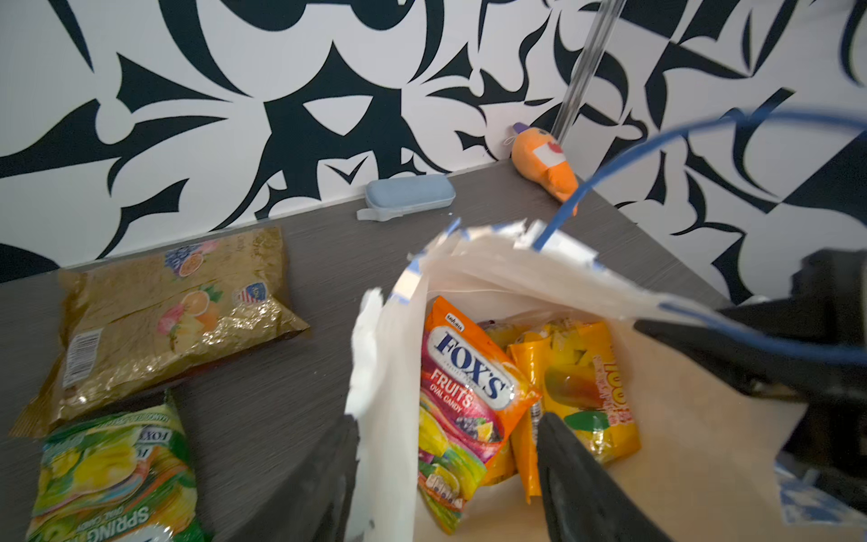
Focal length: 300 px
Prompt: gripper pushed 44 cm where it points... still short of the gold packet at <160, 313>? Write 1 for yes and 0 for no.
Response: 0

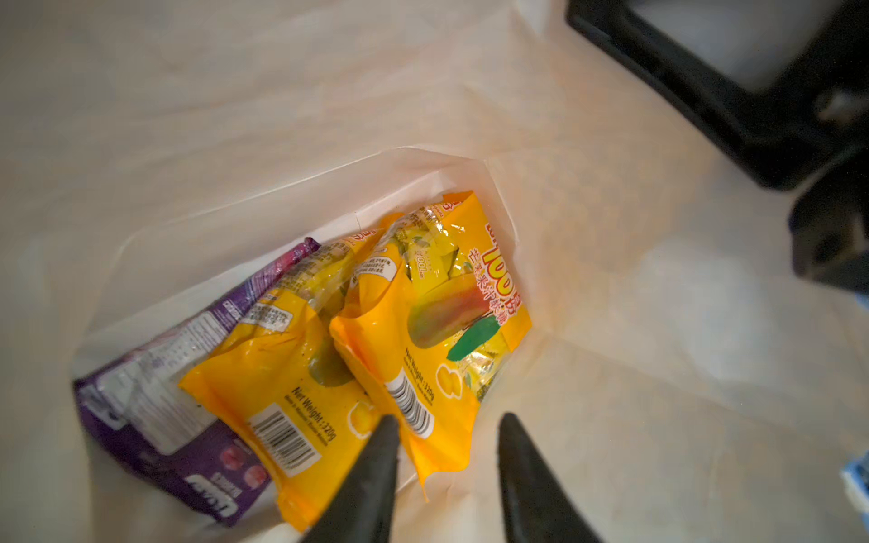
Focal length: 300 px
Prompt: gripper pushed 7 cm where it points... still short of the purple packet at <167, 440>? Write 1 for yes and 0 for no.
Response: 0

